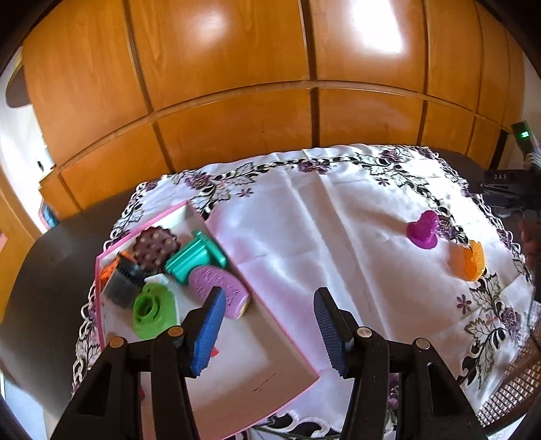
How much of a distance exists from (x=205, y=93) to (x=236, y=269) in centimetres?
39.4

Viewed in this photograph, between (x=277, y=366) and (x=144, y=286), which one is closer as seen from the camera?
(x=277, y=366)

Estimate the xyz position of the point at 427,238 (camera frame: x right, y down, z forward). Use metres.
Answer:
(0.226, 0.003, 0.235)

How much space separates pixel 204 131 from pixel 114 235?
30.2 centimetres

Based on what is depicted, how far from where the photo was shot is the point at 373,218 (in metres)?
0.283

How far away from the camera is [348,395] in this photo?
132 mm

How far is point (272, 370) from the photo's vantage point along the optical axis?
0.516 ft

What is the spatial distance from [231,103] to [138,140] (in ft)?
0.805

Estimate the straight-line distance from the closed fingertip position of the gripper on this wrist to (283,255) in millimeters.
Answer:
120

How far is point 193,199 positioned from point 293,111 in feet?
1.010

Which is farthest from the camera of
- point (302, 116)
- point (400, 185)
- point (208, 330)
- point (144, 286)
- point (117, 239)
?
point (302, 116)

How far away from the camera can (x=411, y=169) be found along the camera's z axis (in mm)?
370

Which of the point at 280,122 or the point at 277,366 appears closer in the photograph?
the point at 277,366

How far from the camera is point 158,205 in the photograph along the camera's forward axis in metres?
0.357

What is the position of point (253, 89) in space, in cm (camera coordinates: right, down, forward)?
(-3.5, -32.3, 37.5)

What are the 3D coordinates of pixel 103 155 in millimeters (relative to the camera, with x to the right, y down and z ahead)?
(-438, -215, 387)

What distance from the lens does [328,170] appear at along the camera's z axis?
37.9cm

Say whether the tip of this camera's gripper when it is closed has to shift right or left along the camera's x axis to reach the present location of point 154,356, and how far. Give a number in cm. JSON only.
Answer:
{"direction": "left", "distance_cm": 4.0}

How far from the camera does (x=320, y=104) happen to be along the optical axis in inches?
16.46

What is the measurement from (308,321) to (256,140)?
0.427m

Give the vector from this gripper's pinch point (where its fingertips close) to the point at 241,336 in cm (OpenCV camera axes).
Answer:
(-2.6, 6.2, 5.3)

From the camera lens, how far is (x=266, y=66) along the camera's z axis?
13.25 inches

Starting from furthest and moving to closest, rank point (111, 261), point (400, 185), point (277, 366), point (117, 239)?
point (400, 185) > point (117, 239) > point (111, 261) > point (277, 366)

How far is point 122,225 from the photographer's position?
1.108 ft

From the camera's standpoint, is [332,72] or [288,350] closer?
[288,350]

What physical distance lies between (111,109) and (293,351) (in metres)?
0.582

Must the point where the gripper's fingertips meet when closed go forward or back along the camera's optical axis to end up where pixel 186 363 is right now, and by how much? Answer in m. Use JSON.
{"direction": "back", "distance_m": 0.069}
